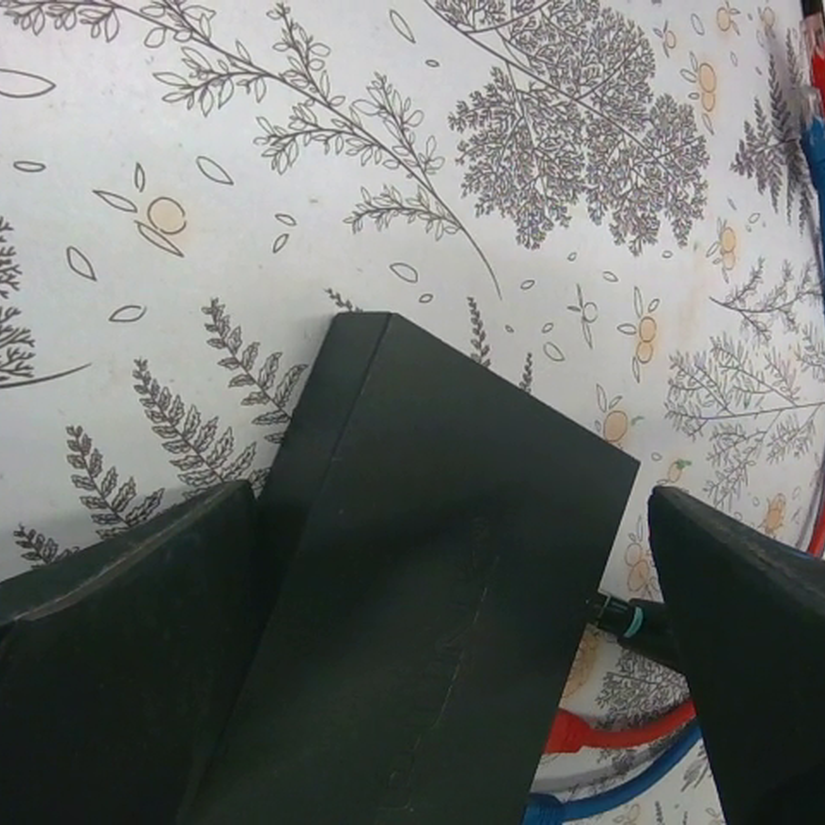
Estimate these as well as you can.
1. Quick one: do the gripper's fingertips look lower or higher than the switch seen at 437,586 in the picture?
higher
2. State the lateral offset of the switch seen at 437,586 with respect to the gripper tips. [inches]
left: 0.1 in
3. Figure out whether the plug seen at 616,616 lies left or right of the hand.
right
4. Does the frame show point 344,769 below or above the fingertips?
below
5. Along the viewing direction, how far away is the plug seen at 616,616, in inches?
8.7 in
